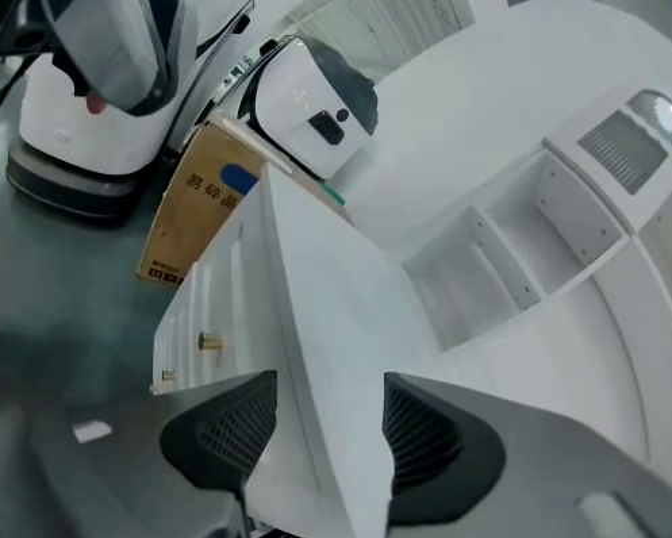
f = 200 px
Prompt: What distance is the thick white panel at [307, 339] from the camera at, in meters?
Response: Somewhere near 0.137 m.

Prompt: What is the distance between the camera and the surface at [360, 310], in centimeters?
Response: 22.9 cm, roughly.

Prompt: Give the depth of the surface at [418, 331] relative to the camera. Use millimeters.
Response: Its depth is about 367 mm.

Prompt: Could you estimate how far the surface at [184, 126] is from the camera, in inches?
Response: Maybe 35.2 in.

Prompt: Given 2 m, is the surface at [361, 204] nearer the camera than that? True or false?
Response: True

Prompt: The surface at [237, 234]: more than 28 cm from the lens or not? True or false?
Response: False

